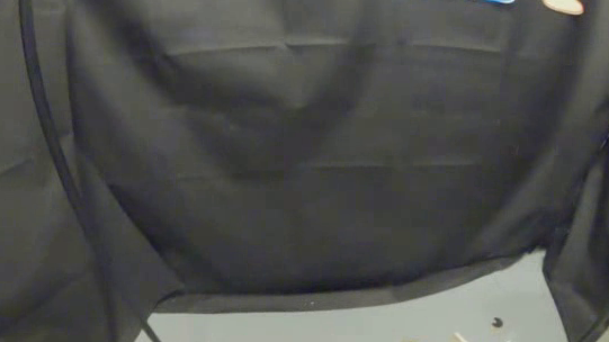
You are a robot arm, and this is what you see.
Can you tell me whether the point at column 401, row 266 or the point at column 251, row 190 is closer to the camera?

The point at column 251, row 190

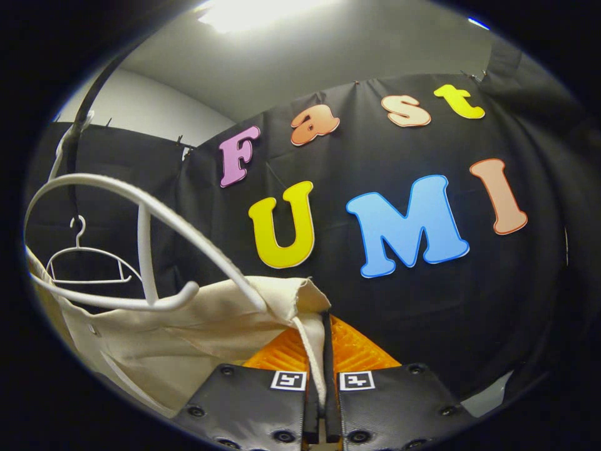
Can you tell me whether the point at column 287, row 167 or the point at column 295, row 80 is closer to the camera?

The point at column 287, row 167

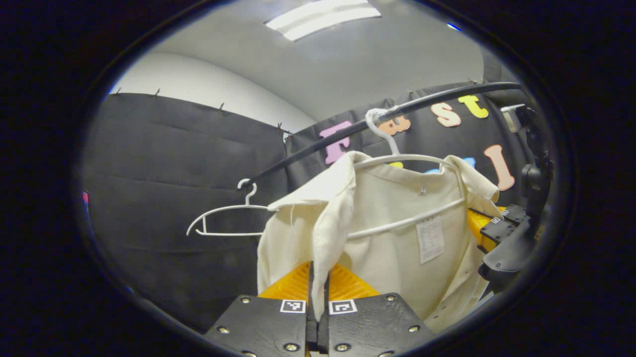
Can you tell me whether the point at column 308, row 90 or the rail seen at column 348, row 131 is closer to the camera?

The rail seen at column 348, row 131

